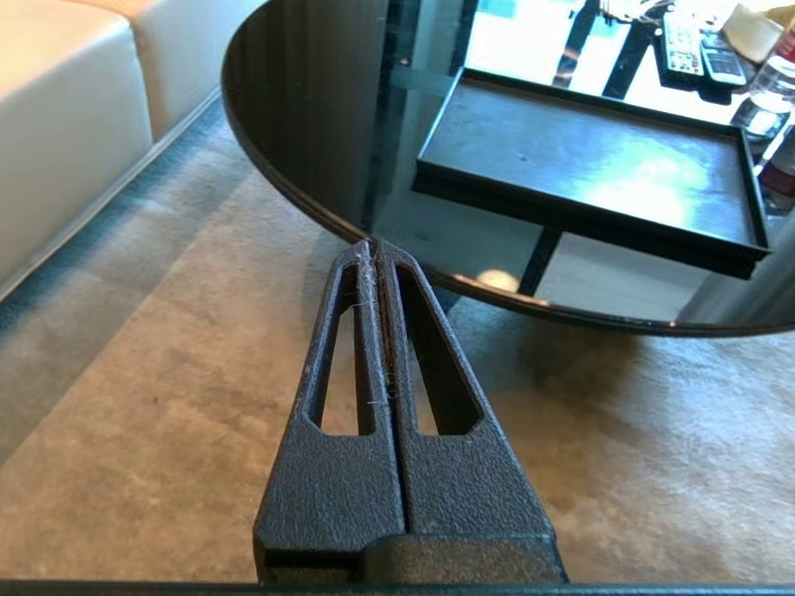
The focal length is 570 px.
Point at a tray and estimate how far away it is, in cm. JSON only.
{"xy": [599, 167], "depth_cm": 63.0}
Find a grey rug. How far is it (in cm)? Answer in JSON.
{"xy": [67, 455], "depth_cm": 84.8}
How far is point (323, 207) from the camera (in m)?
0.56
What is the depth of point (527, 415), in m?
0.92
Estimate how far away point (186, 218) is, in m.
1.23
